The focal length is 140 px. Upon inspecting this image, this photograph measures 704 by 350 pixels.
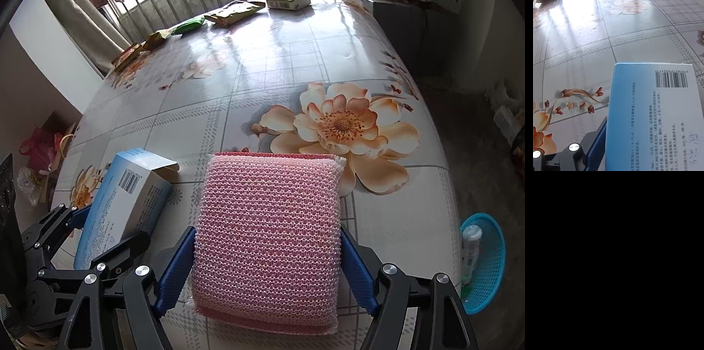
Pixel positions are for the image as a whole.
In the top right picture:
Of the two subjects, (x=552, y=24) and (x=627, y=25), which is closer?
(x=627, y=25)

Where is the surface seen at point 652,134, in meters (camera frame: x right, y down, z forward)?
(0.021, 0.034, 0.090)

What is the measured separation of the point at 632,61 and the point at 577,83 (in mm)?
69

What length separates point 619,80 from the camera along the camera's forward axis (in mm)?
117

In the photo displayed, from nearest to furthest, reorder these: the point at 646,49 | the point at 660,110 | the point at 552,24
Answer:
the point at 660,110
the point at 646,49
the point at 552,24

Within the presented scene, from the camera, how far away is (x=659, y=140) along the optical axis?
8.7cm

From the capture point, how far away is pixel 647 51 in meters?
0.171

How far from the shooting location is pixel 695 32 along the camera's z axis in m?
0.183

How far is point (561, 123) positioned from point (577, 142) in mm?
27

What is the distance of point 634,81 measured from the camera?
4.52 inches

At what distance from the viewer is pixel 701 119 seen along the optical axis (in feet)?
0.294

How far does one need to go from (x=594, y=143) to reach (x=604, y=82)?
0.079 metres

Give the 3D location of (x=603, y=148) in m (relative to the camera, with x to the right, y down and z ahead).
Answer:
(-0.013, 0.044, 0.095)

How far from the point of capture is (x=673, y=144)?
8.4 centimetres

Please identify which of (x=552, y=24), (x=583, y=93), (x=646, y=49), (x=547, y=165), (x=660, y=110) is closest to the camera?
(x=547, y=165)

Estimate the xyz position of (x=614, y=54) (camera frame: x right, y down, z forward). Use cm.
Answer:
(-0.6, -3.8, 17.4)

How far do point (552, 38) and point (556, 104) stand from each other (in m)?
0.126

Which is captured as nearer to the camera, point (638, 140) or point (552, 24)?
point (638, 140)

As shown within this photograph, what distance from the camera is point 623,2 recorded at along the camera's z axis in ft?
0.810

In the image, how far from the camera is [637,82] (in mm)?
114

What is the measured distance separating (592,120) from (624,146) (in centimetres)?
5.5

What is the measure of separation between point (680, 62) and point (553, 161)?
0.530 feet
